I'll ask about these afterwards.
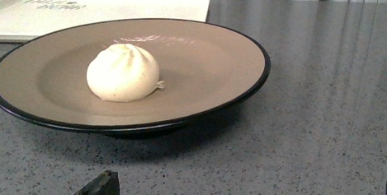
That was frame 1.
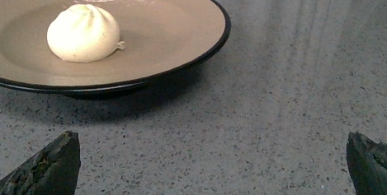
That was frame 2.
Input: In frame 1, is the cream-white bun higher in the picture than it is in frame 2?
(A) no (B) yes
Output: (A) no
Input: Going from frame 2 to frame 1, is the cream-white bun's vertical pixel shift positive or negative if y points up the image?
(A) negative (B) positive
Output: (A) negative
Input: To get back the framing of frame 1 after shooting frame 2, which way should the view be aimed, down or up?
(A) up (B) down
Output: (A) up
